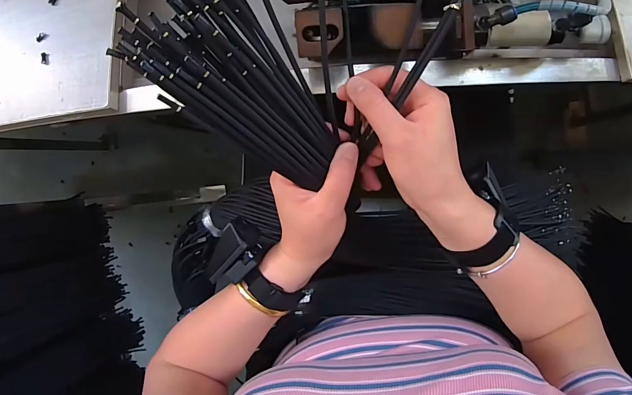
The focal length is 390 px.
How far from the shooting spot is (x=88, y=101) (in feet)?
1.058

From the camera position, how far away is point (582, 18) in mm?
223

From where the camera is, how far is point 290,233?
1.072 ft

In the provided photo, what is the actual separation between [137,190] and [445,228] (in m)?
1.023

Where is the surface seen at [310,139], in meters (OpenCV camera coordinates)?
(-0.004, -0.041, 0.271)

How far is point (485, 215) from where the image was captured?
0.281 m

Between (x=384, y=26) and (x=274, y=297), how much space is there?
0.248 m

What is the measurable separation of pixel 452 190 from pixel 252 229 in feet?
0.582

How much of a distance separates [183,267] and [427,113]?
0.483 m

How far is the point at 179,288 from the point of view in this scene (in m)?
0.626

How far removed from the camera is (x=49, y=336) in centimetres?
55.9

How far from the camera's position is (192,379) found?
336mm

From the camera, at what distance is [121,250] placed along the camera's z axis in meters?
1.130

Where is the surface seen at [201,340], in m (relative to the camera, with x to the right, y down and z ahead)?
(-0.113, 0.143, 0.351)

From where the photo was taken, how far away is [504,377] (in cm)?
22.0

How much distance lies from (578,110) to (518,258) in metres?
0.869

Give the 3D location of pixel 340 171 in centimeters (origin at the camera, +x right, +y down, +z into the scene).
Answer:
(1.8, -1.9, 28.8)

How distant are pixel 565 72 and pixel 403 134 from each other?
0.200 m
